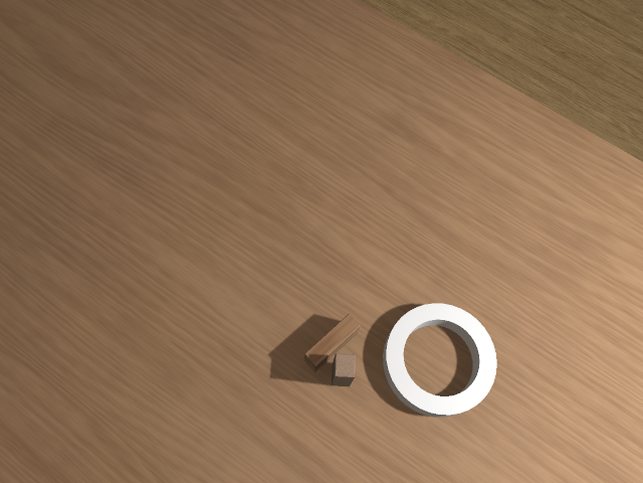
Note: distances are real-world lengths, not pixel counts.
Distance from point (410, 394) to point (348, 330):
8.6 centimeters
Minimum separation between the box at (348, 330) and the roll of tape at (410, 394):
3.1 centimeters
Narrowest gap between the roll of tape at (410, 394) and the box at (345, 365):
3.4 centimeters
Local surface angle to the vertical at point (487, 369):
90°
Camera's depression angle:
68°
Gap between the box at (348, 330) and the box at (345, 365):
0.6 centimeters
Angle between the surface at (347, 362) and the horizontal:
0°
